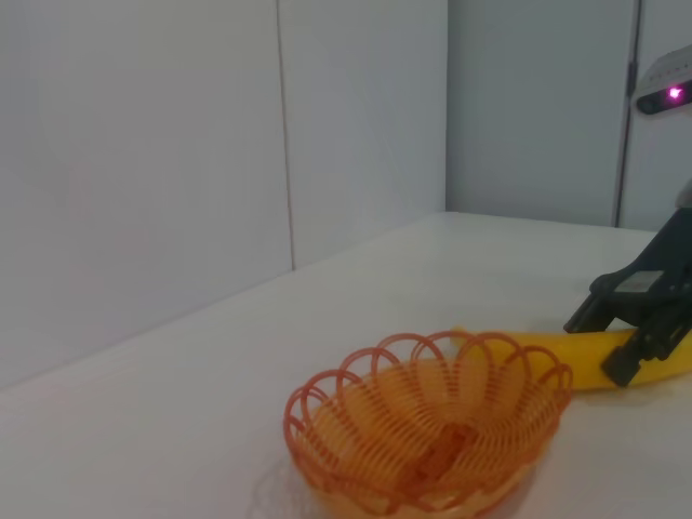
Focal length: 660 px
From the camera's viewpoint, the closer of the spot at pixel (31,198) and the spot at pixel (120,476) is the spot at pixel (120,476).
The distance from the camera to the spot at pixel (462,210) is 106.5 cm.
The distance between the lens and the spot at pixel (109,498) is 37.4 cm.
Relative to the camera, the spot at pixel (498,293) sits at a depth of 67.6 cm.
In the real scene, the spot at pixel (120,476) and the spot at pixel (462,210) are separated by 77.6 cm, point to point.
The distance between the lens and the spot at pixel (25,80) is 47.2 cm.
The distance between the camera and the spot at pixel (279,333) comes out to 59.4 cm.
